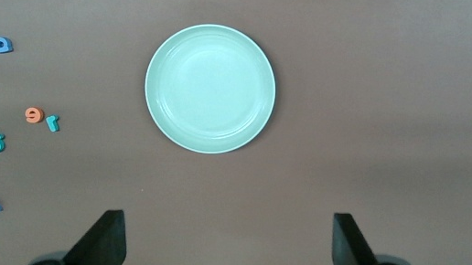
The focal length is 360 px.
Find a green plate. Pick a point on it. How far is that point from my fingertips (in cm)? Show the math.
Where the fingertips would meet: pixel (232, 220), depth ≈ 16.4 cm
Green plate: pixel (209, 77), depth ≈ 55.5 cm
Forward = object depth − fingertip depth = 55.5 − 16.4 = 39.1 cm
Right of the fingertips ≈ -6.1 cm
Down from the fingertips ≈ -8.3 cm
Distance = √(forward² + right² + down²) = √(39.1² + (-6.1)² + (-8.3)²) = 40.4 cm
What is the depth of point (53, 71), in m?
0.569
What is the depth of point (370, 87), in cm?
55.2
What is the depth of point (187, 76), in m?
0.555
